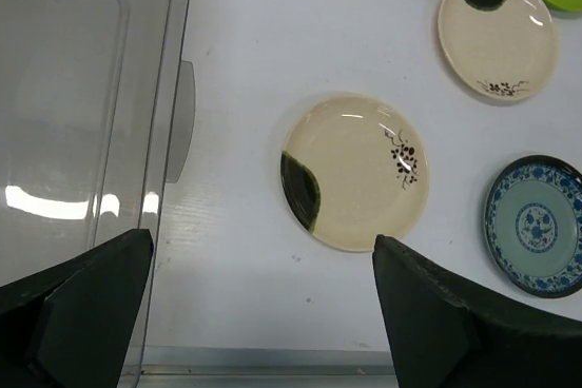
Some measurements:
**Question:** Relative to the gripper, how far over to the left or right is the round cream floral-marked plate located at (354, 170), in cm? Use a full sentence.
**Answer:** Relative to the jaws, the side-to-side position of the round cream floral-marked plate located at (354, 170) is 8.2 cm to the right.

**Question:** Along the line the hand is pointing, how far ahead of the fingertips does the blue-patterned plate located at (544, 217) lie, in cm? Use a full sentence.
**Answer:** Along where the gripper points, the separation between its tips and the blue-patterned plate located at (544, 217) is 18.7 cm.

**Question:** The blue-patterned plate located at (544, 217) left of the gripper? Answer yes or no.
**Answer:** no

**Question:** Estimate how much forward motion is left before the fingertips draw even with the round cream floral-marked plate located at (354, 170). In cm, please. Use a full sentence.
**Answer:** Only counting the approach direction, the round cream floral-marked plate located at (354, 170) is forward of the fingertip plane by 19.9 cm.

